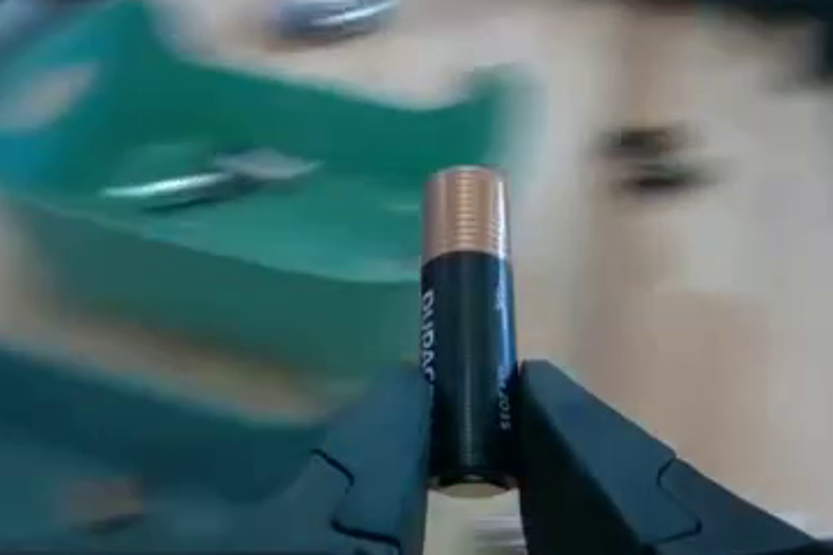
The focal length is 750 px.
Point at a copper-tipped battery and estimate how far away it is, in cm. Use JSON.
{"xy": [465, 323], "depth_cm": 10.0}
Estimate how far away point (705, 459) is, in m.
0.280
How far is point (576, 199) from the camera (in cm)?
38.3
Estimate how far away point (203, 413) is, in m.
0.226
